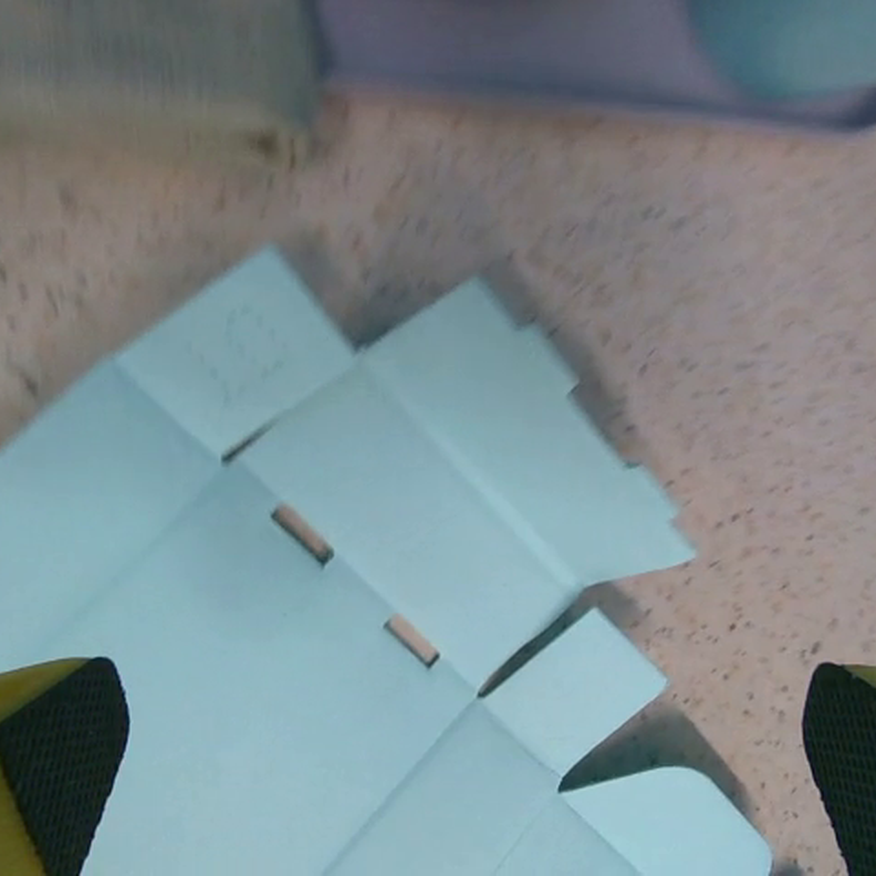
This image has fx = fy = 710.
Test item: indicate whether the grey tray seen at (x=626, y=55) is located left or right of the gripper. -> right
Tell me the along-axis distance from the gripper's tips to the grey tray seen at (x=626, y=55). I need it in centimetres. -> 17.9 cm
